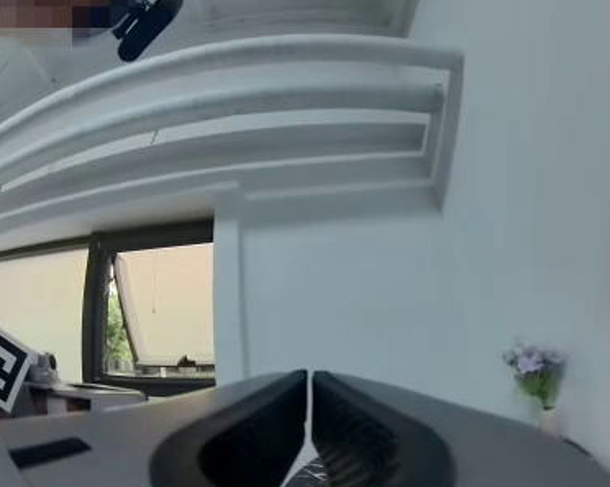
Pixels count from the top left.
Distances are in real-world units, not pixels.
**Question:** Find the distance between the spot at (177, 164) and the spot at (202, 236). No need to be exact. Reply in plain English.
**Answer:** Just about 0.41 m.

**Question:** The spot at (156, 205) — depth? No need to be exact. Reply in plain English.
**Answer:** It's roughly 1.14 m from the lens.

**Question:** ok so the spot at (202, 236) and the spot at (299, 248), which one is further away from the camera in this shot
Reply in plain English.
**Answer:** the spot at (202, 236)

